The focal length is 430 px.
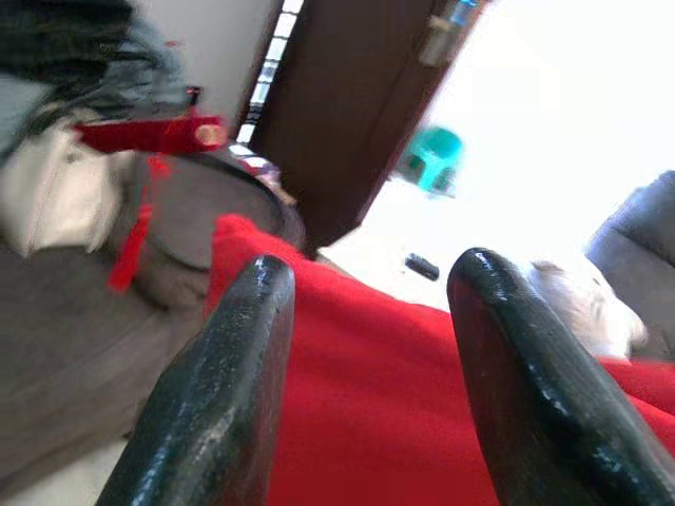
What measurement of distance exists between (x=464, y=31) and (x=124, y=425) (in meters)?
1.22

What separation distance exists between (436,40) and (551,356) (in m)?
1.28

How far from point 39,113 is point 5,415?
396 millimetres

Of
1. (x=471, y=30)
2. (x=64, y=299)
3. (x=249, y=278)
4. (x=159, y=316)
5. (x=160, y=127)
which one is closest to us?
(x=249, y=278)

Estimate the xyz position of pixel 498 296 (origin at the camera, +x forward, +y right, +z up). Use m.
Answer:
(0.078, 0.029, -0.008)

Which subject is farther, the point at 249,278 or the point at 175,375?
the point at 249,278

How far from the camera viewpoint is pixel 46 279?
22.46 inches

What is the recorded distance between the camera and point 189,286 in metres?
0.61

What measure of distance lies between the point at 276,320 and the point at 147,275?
1.959 ft

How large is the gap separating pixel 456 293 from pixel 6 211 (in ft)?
2.25

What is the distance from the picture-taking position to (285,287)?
89mm

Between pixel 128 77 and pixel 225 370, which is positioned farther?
pixel 128 77

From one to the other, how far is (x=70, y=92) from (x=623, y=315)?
106.1 cm

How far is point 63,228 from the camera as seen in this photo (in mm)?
601

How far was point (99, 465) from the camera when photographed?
838 millimetres

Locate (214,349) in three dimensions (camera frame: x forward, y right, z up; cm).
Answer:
(6.4, -1.9, -1.4)

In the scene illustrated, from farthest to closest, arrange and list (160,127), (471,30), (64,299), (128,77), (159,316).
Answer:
(471,30) → (128,77) → (159,316) → (64,299) → (160,127)

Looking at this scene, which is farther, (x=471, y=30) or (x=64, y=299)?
(x=471, y=30)

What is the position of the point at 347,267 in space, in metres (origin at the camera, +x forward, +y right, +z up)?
(1.141, 0.016, -0.037)

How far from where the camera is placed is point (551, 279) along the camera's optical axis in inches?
33.44

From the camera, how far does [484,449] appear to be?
0.268ft

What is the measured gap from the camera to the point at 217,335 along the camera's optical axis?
0.217ft

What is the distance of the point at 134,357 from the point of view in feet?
2.00
